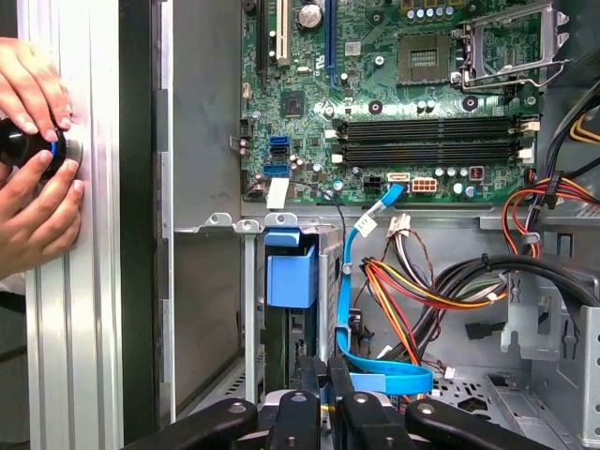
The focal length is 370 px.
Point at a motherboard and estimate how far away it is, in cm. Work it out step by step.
Pixel: (367, 94)
Edges: (242, 102), (539, 102)
Size in pixels = 539 - 242 = 297 px
Real size ≈ 24.5 cm
Distance from the camera = focal length · real size / size in pixels = 370 · 24.5 / 297 = 30.5 cm
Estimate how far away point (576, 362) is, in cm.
23.7
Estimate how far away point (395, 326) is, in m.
0.256
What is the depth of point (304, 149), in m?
0.327
